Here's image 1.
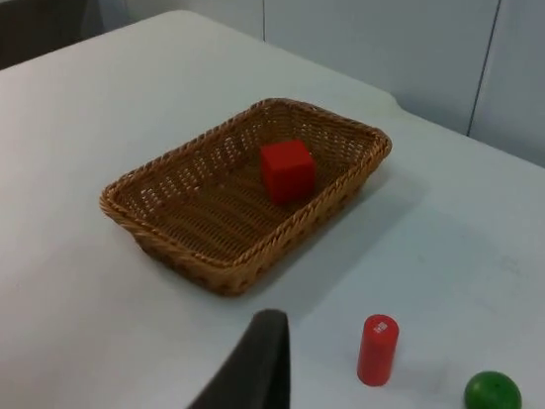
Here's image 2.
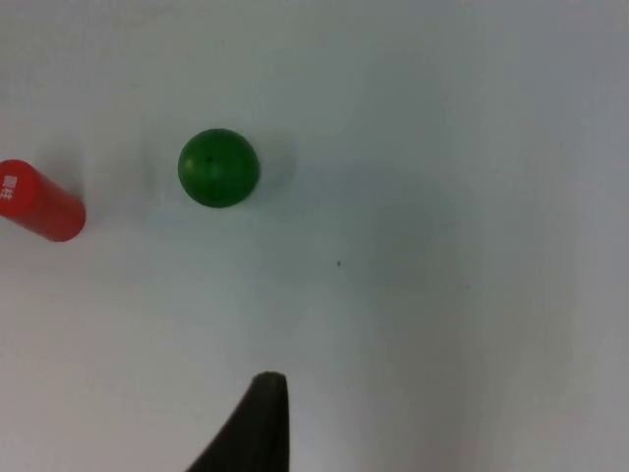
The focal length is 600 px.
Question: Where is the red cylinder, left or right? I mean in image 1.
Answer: right

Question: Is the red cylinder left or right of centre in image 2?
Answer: left

